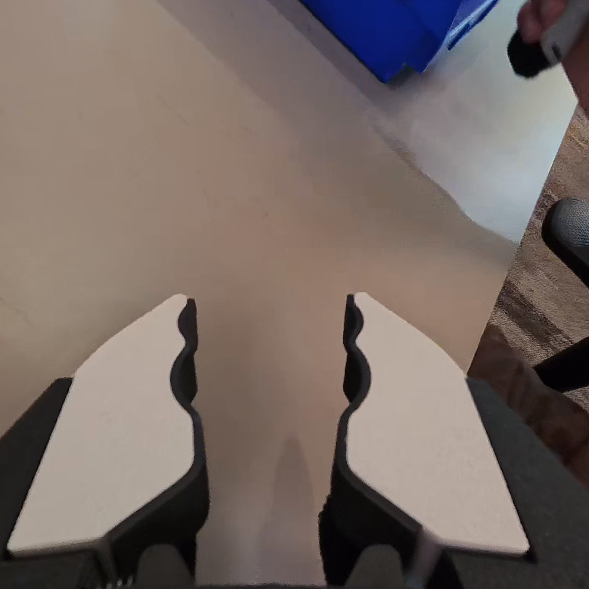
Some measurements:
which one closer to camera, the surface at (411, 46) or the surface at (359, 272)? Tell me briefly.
The surface at (359, 272).
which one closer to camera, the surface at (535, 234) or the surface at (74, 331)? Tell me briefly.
The surface at (74, 331).
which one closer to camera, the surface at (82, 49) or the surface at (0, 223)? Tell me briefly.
The surface at (0, 223).
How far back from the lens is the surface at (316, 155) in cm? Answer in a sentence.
Its depth is about 29.0 cm.
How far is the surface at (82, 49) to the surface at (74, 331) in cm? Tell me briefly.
About 16.8 cm, straight-line.
